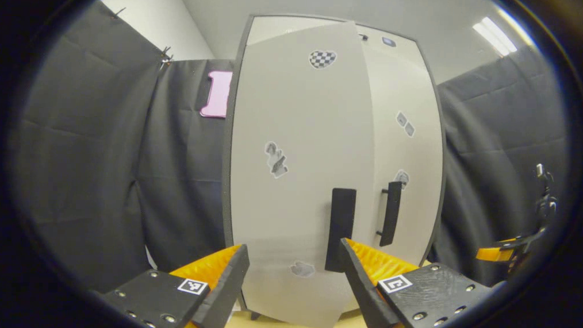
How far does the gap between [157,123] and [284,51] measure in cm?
85.5

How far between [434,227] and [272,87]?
562 mm

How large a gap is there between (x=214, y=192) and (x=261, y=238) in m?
0.610

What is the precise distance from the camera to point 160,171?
755 mm

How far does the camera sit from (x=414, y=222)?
1.117ft

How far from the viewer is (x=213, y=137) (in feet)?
2.871

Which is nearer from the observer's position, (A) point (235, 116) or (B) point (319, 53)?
(B) point (319, 53)

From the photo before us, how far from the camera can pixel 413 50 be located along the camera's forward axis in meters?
0.378

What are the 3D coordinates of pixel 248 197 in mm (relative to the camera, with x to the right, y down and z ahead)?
(-82, 74, 336)

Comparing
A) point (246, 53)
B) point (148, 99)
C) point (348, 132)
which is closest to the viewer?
point (348, 132)

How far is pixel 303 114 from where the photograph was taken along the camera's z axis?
29.3 centimetres

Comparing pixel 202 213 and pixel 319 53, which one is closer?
pixel 319 53

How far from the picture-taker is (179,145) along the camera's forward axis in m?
0.812

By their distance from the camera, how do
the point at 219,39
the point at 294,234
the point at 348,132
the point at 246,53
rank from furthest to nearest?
the point at 219,39, the point at 246,53, the point at 294,234, the point at 348,132

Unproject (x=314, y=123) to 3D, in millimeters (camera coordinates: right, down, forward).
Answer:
(37, -74, 285)

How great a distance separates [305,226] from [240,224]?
136 mm

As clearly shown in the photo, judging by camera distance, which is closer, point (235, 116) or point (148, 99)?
point (235, 116)

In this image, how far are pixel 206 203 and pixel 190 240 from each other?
0.254 meters

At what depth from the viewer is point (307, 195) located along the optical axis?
0.950ft

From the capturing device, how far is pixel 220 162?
0.869m

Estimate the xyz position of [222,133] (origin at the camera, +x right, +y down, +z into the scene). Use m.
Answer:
(-0.360, -0.176, 0.891)

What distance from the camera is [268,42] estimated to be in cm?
32.3

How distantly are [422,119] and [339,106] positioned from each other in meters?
0.253
